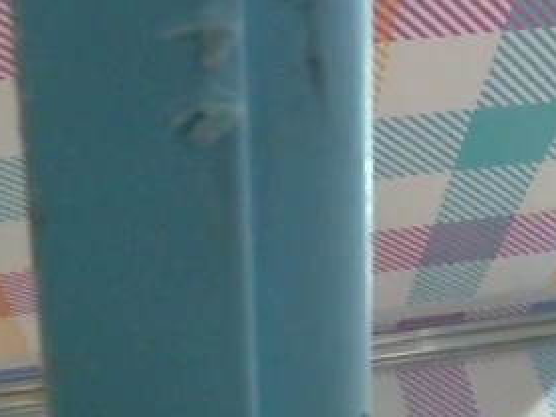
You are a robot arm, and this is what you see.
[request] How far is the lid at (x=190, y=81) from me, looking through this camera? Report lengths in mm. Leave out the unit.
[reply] 46
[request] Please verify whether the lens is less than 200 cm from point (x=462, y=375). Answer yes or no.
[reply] Yes
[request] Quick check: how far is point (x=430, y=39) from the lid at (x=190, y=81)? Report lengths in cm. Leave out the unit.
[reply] 57.6
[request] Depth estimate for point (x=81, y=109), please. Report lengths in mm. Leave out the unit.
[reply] 46
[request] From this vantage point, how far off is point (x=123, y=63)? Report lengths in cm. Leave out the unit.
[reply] 4.5
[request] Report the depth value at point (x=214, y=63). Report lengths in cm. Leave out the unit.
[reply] 4.6
